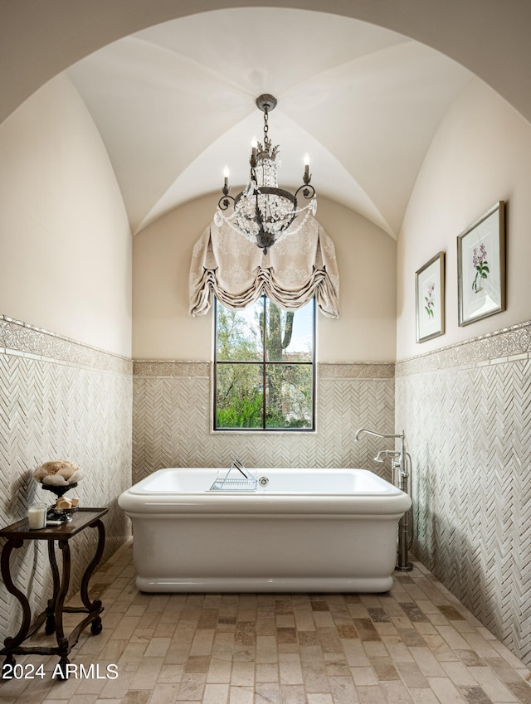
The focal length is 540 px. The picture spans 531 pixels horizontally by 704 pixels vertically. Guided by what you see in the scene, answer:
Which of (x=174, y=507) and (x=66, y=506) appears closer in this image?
(x=66, y=506)

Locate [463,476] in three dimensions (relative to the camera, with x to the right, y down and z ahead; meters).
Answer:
(1.16, 0.73, 3.17)

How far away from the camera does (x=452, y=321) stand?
3420 millimetres

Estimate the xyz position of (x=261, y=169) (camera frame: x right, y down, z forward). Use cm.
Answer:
(-2, -100, 294)

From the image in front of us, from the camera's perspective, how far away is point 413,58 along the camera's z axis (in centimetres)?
298

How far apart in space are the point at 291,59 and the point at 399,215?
1.86 meters

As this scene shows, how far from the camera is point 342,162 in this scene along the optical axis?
4047 mm

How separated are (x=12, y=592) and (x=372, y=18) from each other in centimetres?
267

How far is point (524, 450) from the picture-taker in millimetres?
2463

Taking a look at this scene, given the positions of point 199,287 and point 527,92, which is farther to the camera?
point 199,287

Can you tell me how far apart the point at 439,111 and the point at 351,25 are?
1.02 m

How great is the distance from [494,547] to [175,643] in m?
1.66

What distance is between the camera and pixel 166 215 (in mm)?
4785

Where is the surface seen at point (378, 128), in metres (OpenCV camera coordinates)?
(0.77, -1.52, 3.66)

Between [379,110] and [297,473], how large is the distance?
265 cm

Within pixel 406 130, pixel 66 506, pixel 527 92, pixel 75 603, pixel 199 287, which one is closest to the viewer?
pixel 527 92

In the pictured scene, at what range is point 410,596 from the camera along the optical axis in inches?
126

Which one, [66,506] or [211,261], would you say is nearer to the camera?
[66,506]

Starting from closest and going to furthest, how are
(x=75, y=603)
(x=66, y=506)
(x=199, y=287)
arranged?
(x=66, y=506)
(x=75, y=603)
(x=199, y=287)

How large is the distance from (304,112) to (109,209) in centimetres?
157

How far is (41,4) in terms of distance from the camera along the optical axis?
184 cm

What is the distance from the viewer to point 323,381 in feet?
15.5

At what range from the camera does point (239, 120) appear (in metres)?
3.62
